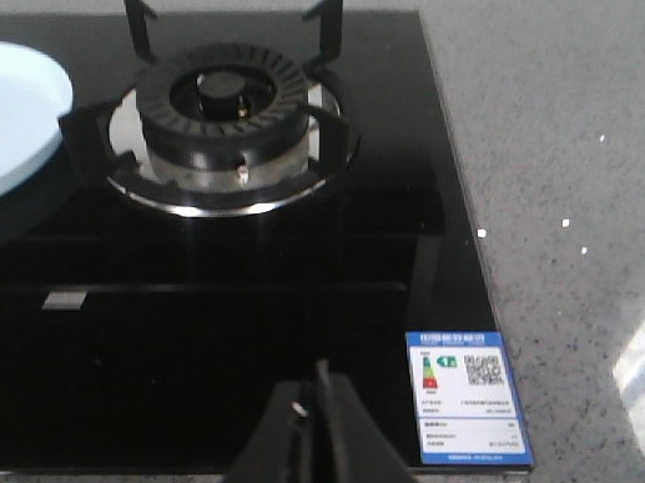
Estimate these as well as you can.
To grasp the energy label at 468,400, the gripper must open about 5 centimetres.
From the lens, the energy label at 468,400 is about 28 centimetres away.
